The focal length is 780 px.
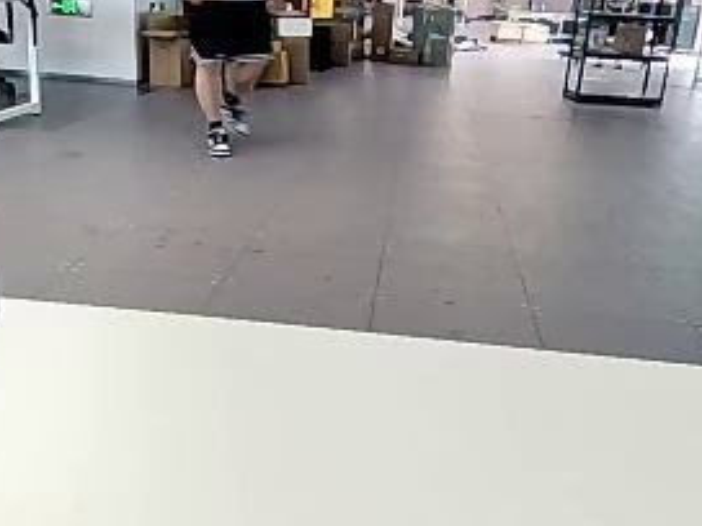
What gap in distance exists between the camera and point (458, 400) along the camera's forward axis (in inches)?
16.80

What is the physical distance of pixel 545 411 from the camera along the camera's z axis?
1.387 ft

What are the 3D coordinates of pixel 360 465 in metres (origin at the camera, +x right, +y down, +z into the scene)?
(0.004, 0.095, 0.369)

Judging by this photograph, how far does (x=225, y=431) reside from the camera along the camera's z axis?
1.276ft

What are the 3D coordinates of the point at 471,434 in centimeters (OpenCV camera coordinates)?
(6.1, 8.7, 39.7)

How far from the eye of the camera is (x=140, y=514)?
32.8 cm

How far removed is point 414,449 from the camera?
38.2 cm

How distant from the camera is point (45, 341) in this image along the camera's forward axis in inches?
18.41

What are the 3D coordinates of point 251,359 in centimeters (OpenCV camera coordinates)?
(-5.8, 5.6, 46.0)

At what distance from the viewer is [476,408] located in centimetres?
41.9

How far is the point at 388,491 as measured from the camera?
35.1 centimetres

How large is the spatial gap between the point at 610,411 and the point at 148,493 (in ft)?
0.803

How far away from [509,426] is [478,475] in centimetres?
4.8

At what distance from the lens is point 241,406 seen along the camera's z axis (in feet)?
1.347
